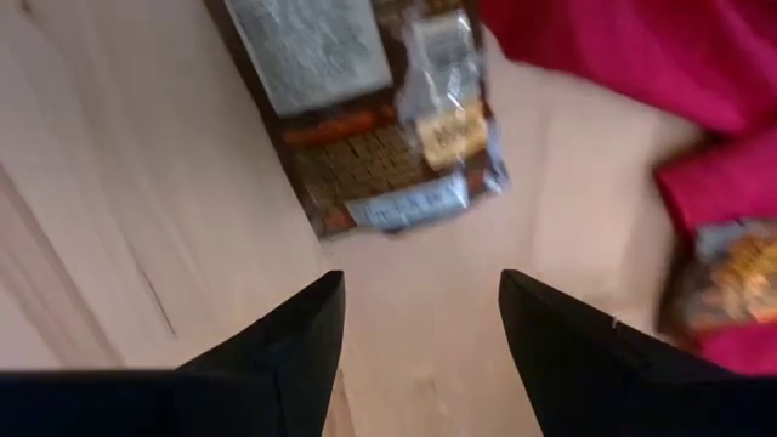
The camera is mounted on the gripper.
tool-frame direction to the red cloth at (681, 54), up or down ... up
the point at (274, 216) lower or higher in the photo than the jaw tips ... higher
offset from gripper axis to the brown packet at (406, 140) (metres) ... left: 0.005, up: 0.036
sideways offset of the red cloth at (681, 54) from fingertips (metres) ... right: 0.086
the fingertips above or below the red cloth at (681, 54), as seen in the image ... below
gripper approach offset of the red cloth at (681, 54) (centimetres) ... 4.3
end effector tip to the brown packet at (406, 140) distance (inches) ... 1.8
